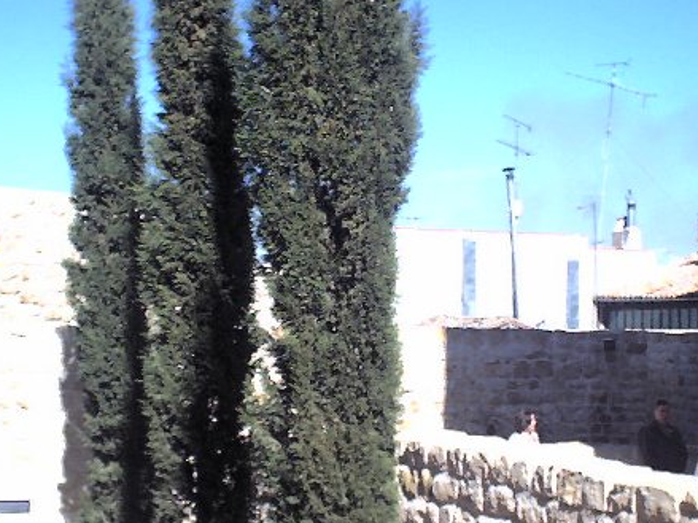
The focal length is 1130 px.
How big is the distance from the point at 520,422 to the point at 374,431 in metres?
6.43

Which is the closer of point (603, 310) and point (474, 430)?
point (474, 430)

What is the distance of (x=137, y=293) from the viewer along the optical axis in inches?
397

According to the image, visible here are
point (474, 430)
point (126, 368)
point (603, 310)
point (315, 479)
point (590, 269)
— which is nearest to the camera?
point (315, 479)

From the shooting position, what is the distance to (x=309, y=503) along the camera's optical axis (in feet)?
20.3

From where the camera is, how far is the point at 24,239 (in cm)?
1472

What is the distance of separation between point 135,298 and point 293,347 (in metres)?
4.66

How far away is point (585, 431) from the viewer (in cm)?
1273

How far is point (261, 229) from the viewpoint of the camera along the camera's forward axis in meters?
6.61

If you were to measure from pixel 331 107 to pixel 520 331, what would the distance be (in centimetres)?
665

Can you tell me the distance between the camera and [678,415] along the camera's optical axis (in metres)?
12.9

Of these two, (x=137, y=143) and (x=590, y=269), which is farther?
(x=590, y=269)

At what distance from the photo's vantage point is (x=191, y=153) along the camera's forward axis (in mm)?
8674

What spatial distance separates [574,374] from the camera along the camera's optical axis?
1271 centimetres

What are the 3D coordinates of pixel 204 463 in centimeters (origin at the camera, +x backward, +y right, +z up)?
(-840, -108, -151)

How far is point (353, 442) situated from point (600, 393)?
721cm

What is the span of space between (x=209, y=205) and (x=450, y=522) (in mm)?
2988

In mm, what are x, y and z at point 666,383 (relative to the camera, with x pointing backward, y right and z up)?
(-12931, 3627, -1397)

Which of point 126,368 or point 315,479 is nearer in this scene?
point 315,479

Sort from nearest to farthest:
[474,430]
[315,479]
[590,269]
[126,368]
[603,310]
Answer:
[315,479]
[126,368]
[474,430]
[603,310]
[590,269]

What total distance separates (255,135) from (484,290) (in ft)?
94.6

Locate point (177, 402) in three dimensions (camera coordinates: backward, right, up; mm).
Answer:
(-8534, -1299, -1070)

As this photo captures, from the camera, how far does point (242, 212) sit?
337 inches
